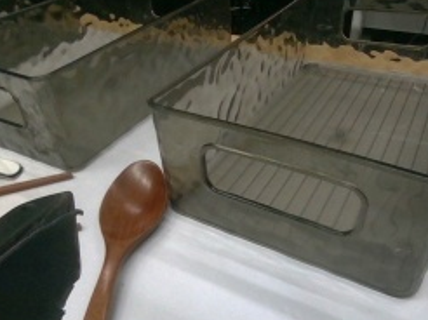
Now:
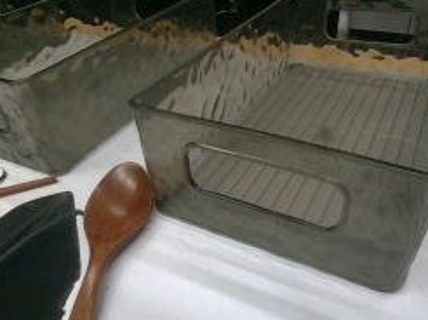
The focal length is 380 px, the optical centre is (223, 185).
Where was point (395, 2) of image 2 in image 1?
[415, 4]
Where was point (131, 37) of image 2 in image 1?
[148, 35]
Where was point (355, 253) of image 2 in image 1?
[370, 257]
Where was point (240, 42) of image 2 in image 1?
[257, 42]
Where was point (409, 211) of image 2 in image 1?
[427, 218]
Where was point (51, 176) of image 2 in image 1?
[66, 172]
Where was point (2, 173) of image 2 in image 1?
[19, 167]
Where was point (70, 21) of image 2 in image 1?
[86, 17]
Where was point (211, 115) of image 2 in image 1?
[226, 115]
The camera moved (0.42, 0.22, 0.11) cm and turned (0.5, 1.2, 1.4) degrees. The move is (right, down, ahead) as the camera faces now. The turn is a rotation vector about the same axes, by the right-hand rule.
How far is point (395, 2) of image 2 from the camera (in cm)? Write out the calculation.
In image 1: (415, 4)
Lens distortion: small
Without the rotation = (415, 4) rotated by (-0.5, -1.2, -1.4) degrees = (400, 5)
Shift in x = 400 - 395 = 5 px, too small to triangulate
Depth ≈ 34.1 cm
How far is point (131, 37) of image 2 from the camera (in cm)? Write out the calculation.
In image 1: (148, 35)
Lens distortion: small
Without the rotation = (148, 35) rotated by (-0.5, -1.2, -1.4) degrees = (136, 40)
Shift in x = 136 - 131 = 5 px, too small to triangulate
Depth ≈ 30.4 cm
